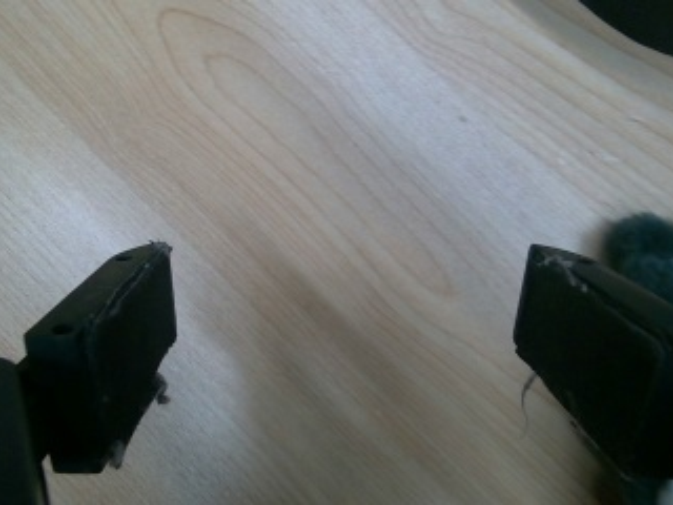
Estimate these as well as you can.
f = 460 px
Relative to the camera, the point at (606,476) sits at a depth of 14cm.
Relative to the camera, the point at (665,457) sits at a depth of 7cm.
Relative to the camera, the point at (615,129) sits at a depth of 14cm.
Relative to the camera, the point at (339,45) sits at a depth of 14cm.
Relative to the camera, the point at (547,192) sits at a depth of 14cm.
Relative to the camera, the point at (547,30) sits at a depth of 15cm.
